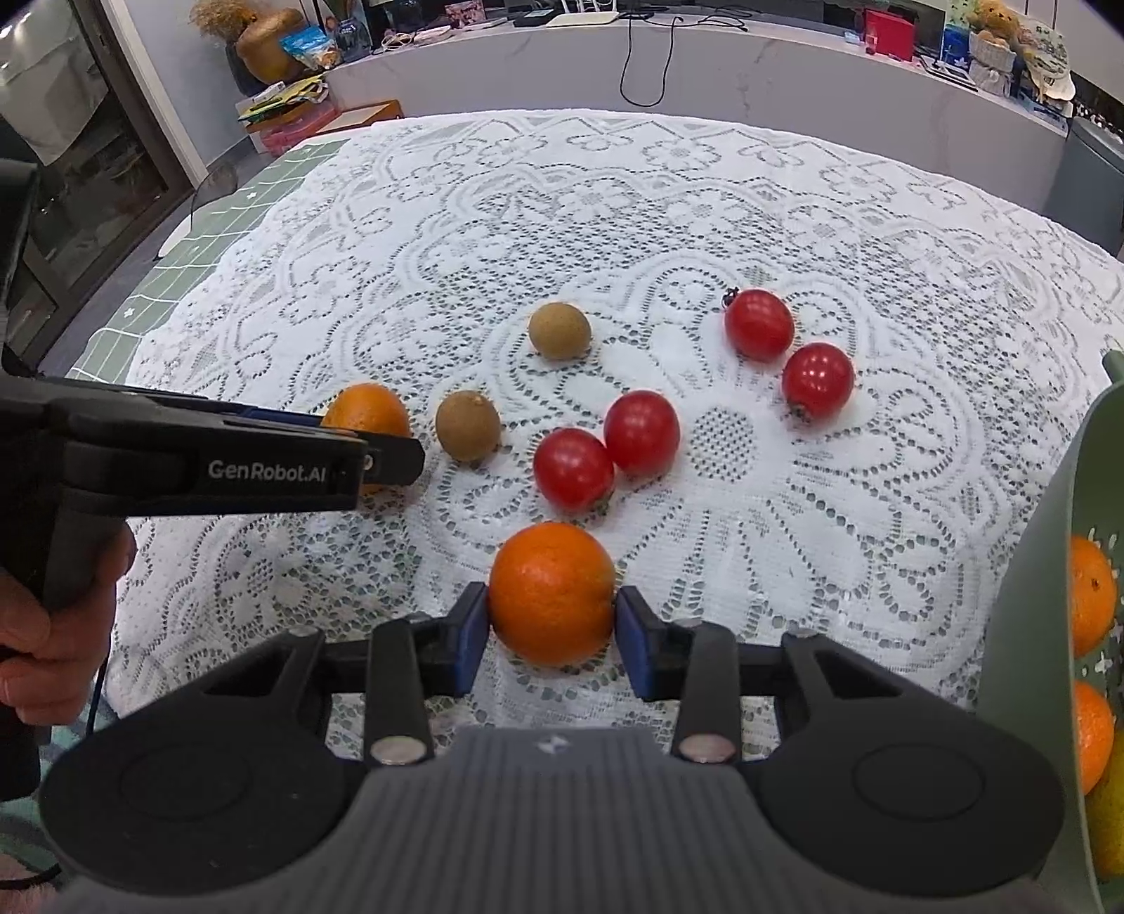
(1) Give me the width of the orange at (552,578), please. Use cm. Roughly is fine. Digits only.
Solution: 3
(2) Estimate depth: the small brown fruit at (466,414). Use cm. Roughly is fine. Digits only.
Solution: 21
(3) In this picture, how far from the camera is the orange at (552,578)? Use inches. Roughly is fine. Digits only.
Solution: 5
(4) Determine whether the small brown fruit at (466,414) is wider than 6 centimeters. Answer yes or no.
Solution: No
